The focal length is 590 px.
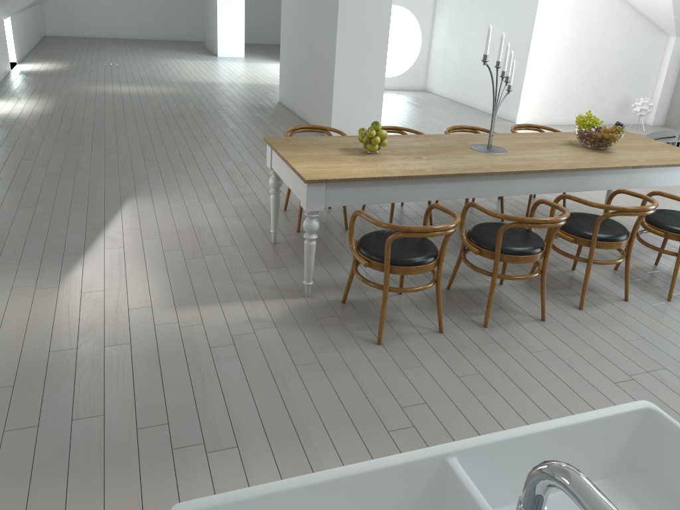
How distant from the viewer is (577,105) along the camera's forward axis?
31.8 ft

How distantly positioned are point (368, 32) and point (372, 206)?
2997 millimetres

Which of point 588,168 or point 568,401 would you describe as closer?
point 568,401

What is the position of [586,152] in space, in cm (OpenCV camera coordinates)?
(185, -64, 444)

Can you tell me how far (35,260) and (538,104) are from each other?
26.0ft

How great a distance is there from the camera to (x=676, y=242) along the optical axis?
16.6 feet

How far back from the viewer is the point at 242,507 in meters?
0.97

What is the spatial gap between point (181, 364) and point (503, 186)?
2.30 m

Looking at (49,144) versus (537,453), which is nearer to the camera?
(537,453)

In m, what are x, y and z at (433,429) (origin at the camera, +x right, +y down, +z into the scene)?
(0.42, 0.87, 2.66)

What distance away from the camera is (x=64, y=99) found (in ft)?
29.2

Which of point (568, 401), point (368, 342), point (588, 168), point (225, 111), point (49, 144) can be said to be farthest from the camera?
point (225, 111)

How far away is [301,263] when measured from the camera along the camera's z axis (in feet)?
13.7

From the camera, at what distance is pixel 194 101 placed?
9493 mm

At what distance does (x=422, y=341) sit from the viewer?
10.9ft

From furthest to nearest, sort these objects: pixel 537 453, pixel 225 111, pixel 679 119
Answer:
pixel 679 119 > pixel 225 111 > pixel 537 453

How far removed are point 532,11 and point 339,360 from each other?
25.6 feet

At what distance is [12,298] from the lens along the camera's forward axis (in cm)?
346

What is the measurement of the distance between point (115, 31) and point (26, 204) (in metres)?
15.1

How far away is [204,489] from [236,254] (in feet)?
7.12

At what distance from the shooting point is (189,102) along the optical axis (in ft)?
30.7

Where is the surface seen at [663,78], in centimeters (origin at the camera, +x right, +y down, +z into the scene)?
(548, -270, 996)

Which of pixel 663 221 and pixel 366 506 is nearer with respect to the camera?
pixel 366 506
